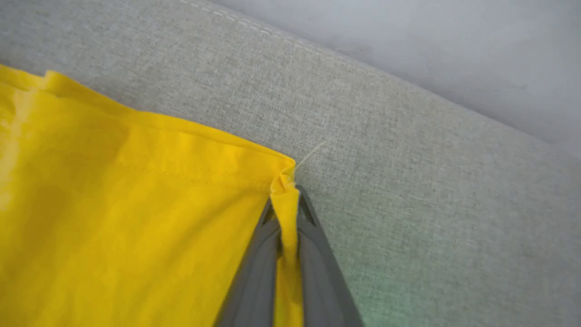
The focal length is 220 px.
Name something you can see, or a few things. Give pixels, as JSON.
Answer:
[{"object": "loose thread", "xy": [309, 156]}]

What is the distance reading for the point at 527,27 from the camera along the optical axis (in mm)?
155
